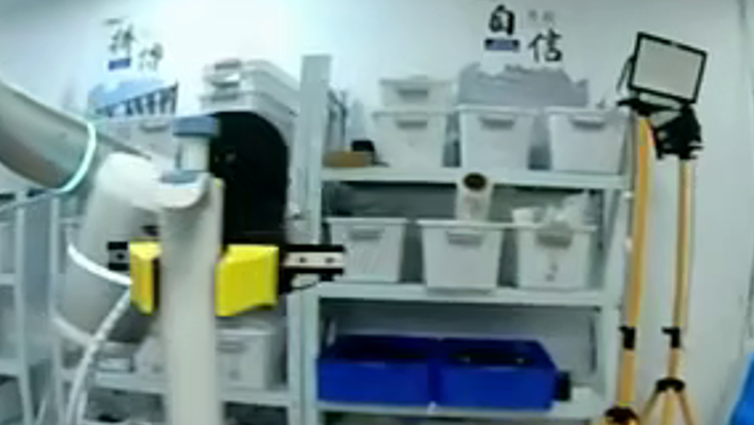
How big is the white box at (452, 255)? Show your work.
Physical size ≈ 25.8 cm
Edges: (423, 255), (500, 255)
Apparent size = 500 - 423 = 77 px
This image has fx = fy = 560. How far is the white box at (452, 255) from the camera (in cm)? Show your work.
Depth = focal length * physical size / apparent size = 560 * 25.8 / 77 = 187.6 cm
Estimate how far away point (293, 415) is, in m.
2.011
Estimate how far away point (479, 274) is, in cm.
189.7
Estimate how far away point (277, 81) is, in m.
2.046
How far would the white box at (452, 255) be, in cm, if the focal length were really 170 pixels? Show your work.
Depth = focal length * physical size / apparent size = 170 * 25.8 / 77 = 57.0 cm
